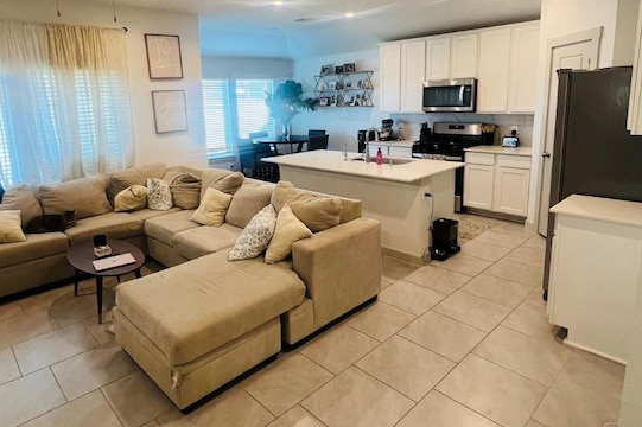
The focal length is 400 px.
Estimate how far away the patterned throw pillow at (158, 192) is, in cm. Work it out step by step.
Endpoints: (159, 178), (159, 211)
Real size ≈ 36.0 cm
Apparent size = 211 - 178 = 33 px
Depth = focal length × real size / apparent size = 400 × 36.0 / 33 = 436.4 cm
